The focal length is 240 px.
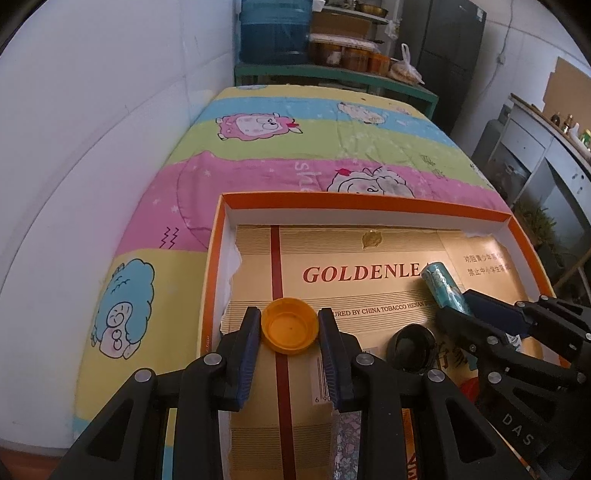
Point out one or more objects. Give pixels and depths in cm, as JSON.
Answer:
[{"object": "orange cap", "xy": [290, 331], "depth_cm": 11.6}, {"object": "striped quilt", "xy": [296, 148], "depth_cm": 26.5}]

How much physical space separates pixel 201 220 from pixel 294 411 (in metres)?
0.152

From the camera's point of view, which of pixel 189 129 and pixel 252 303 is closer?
pixel 252 303

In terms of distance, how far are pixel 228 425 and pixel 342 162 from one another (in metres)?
0.259

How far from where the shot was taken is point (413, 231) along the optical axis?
0.190 metres

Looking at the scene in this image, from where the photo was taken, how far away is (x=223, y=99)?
0.399m

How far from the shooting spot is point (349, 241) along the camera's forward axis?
0.175m

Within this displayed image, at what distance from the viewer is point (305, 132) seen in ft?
0.980

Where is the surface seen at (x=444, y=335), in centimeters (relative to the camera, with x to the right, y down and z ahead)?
(10.1, 6.3, 12.6)

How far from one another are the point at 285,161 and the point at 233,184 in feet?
0.213

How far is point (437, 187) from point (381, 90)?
2125mm

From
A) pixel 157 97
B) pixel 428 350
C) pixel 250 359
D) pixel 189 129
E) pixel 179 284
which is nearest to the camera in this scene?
pixel 250 359

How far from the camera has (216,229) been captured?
0.133 m

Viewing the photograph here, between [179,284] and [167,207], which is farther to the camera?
[167,207]

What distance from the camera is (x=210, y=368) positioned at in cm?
6.6

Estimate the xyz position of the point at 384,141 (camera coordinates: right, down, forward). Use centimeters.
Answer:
(13.1, -14.6, 31.0)

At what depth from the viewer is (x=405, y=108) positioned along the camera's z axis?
48.5 cm

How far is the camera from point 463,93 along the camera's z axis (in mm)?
1382
